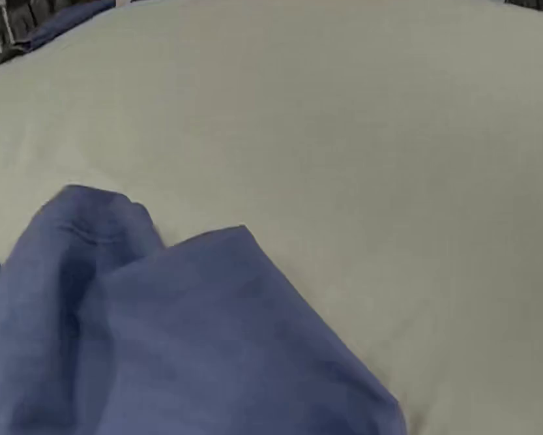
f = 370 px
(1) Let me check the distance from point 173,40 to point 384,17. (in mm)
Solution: 261 mm
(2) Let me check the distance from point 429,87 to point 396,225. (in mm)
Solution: 147 mm
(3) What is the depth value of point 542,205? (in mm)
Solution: 152 mm
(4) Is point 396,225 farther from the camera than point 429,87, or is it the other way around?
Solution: point 429,87
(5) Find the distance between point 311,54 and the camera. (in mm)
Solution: 326 mm
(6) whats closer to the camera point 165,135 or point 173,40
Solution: point 165,135
